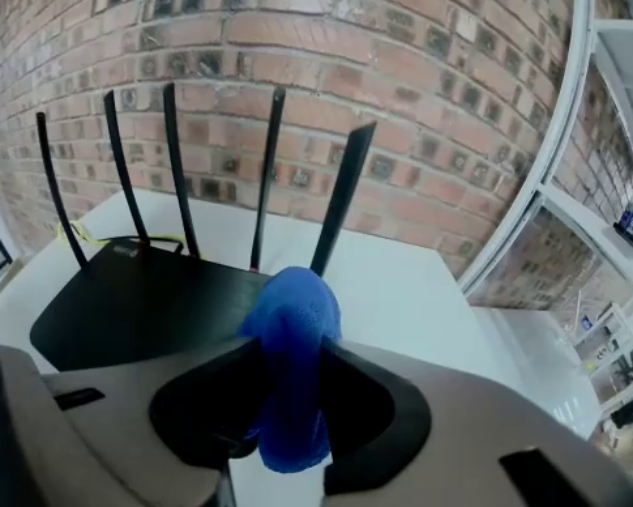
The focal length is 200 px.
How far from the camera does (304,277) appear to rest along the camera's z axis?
11.4 centimetres

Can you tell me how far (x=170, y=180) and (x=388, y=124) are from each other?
1.541 ft

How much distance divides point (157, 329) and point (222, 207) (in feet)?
1.012

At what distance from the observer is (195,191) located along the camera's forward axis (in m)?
0.379

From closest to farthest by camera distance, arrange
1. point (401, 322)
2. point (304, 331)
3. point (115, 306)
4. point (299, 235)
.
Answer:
point (304, 331) < point (115, 306) < point (401, 322) < point (299, 235)

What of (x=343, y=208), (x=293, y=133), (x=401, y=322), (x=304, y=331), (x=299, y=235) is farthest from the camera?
(x=299, y=235)

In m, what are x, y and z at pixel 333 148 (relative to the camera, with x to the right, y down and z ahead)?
(0.034, -0.190, 0.330)

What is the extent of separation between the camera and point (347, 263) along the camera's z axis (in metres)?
0.357

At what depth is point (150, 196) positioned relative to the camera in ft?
1.170

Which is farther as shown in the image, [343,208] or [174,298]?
[174,298]

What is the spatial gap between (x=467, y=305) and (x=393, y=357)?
38.2 centimetres

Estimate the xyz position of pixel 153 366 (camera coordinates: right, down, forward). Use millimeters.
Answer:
(-57, 42, 53)

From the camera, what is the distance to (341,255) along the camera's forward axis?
369 millimetres

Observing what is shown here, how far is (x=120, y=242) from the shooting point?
193 mm

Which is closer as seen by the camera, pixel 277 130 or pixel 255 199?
pixel 277 130

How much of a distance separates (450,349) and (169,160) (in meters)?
0.631

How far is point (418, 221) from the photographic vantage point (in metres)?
0.428

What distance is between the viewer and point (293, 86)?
0.855ft

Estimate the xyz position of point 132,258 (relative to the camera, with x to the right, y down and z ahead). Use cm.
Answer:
(-22.6, 1.0, 18.5)

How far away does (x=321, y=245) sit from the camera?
5.23 inches

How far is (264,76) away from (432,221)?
1.483ft

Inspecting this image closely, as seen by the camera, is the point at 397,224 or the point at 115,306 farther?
the point at 397,224

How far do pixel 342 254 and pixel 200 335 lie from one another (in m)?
0.275
